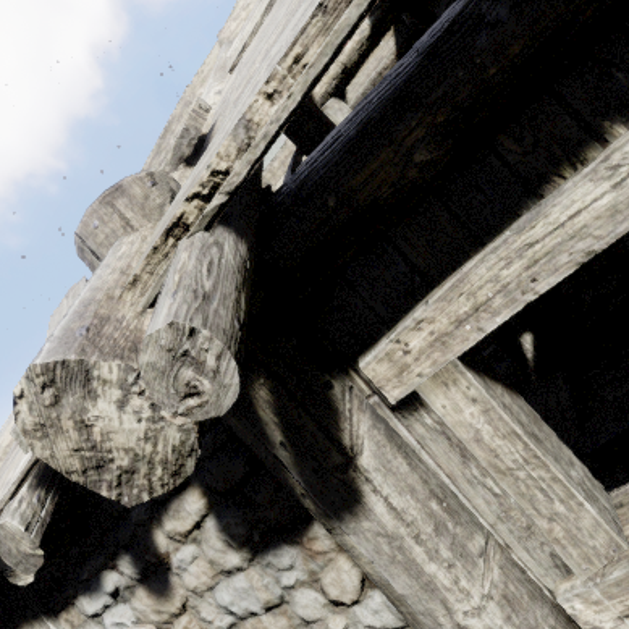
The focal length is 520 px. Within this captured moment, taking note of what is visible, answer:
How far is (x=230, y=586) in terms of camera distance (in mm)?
2559

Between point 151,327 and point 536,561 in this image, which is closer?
point 151,327

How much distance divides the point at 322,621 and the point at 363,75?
10326 millimetres

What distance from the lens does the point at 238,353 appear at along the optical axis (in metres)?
1.16

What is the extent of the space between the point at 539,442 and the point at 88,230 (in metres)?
2.00

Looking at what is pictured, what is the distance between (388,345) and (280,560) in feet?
3.96

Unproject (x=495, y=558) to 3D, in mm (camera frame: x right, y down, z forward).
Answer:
(727, 988, 2039)

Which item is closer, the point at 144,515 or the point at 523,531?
the point at 523,531

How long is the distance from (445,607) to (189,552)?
4.36ft

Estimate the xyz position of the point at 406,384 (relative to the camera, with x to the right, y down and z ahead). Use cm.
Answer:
(36, 28, 202)

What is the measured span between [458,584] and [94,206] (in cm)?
207

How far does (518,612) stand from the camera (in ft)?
6.44

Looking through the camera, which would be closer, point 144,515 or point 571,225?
point 571,225

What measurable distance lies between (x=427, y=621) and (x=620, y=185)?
173 centimetres

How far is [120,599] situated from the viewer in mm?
2878

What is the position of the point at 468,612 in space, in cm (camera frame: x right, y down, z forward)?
(59, 116, 194)

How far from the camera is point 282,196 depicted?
6.75 ft

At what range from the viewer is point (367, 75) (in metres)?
10.6

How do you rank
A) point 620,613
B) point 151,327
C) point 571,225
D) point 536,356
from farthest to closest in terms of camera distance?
point 536,356
point 620,613
point 571,225
point 151,327

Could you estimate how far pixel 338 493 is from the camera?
1998 mm

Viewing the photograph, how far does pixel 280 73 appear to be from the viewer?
1.30 metres

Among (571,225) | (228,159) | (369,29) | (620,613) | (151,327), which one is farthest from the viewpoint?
(369,29)

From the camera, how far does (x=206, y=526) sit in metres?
2.52
